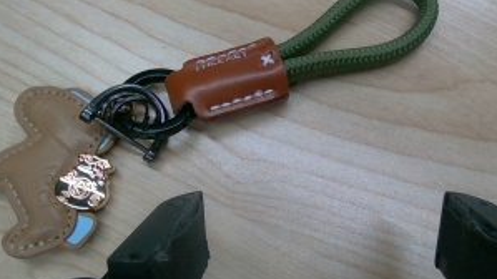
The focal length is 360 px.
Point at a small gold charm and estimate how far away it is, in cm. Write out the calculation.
Location: (82, 185)
Edges: (78, 210), (87, 155)
Size in the image = √((87 - 78)² + (210 - 155)²) = 56 px
Physical size ≈ 1.8 cm
Distance = focal length × physical size / size in the image = 360 × 1.8 / 56 = 11.6 cm
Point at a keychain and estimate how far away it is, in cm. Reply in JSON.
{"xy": [50, 171], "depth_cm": 11.5}
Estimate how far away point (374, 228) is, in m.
0.123
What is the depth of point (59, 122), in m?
0.119
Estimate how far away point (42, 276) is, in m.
0.115
